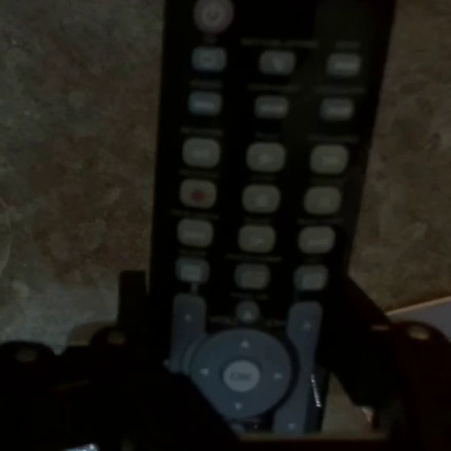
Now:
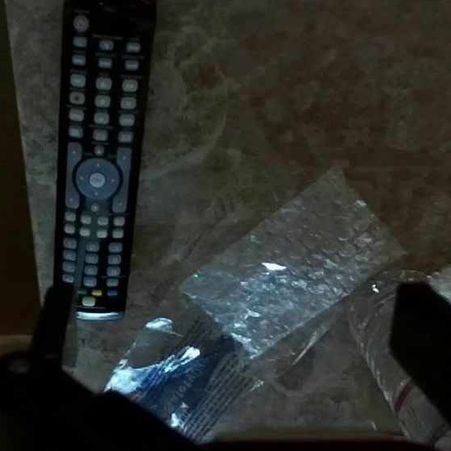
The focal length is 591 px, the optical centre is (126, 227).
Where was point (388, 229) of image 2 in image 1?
hidden
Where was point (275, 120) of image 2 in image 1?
[62, 256]
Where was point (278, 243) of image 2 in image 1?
hidden
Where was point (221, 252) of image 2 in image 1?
hidden
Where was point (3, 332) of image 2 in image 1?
out of view
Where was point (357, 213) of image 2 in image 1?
hidden
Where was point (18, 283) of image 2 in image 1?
out of view
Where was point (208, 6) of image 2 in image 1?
out of view
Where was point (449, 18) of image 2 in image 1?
hidden
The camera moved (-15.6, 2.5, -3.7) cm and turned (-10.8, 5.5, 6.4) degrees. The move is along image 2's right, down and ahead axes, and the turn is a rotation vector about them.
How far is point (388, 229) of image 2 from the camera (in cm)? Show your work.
In image 1: hidden, so can't triangulate
Depth ≈ 37.9 cm
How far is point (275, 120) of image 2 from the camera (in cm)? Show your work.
In image 1: (62, 256)
Lens distortion: small
With the camera's turn undone = (62, 256) rotated by (10.8, -5.5, -6.4) degrees = (0, 154)
Disparity in x = 0 - 275 = -275 px
Pixels from centre = 0 - 126 = -126 px
Depth = (focal length · move right - pixels from centre · move ahead) / disparity = (591 · (-15.6) - (-126) · (-3.7)) / (-275) = (-9219.6 - 466.2) / (-275) = -9685.8 / (-275) = 35.2 cm
